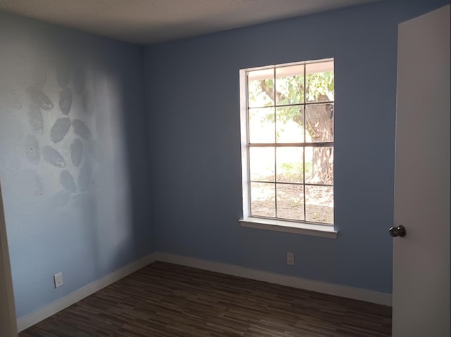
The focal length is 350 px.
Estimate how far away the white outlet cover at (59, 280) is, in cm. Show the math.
Edges: (57, 272), (59, 286)
Physical span ≈ 12.2 cm
Span in pixels = √((59 - 57)² + (286 - 272)²) = 14 px
Distance from the camera = focal length · physical span / span in pixels = 350 · 12.2 / 14 = 305.0 cm
